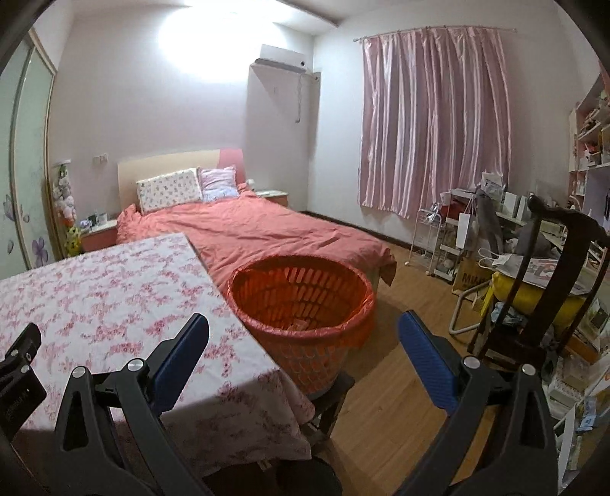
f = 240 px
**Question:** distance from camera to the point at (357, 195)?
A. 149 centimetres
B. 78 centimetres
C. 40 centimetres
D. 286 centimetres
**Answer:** D

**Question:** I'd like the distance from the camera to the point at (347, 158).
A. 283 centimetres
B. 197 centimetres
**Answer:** A

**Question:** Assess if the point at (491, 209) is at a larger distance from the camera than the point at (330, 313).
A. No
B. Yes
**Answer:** B

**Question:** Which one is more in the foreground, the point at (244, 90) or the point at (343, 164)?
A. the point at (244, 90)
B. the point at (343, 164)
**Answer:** A

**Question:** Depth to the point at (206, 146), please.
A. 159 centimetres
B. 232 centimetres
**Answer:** B

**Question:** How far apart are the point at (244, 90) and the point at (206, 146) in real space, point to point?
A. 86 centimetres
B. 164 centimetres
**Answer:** A

